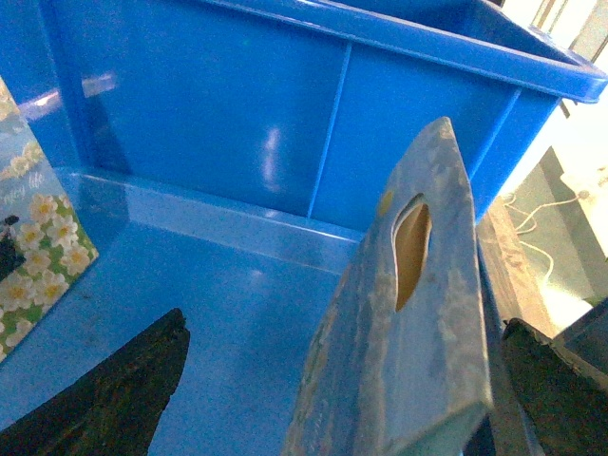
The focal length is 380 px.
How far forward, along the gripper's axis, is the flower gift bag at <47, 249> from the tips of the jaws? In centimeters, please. 12.0 centimetres
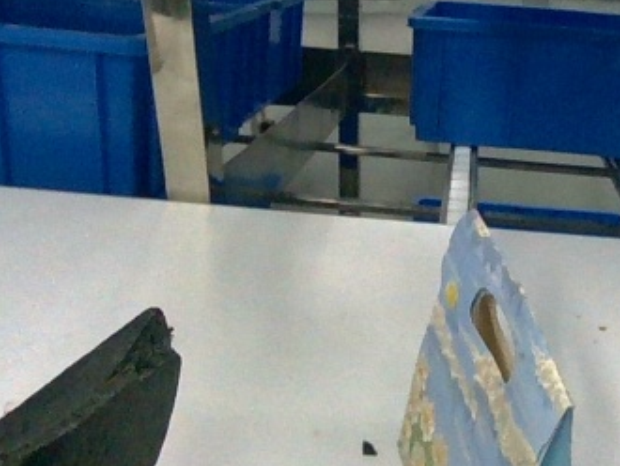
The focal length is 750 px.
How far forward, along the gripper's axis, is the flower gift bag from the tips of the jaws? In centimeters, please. 13.5 centimetres
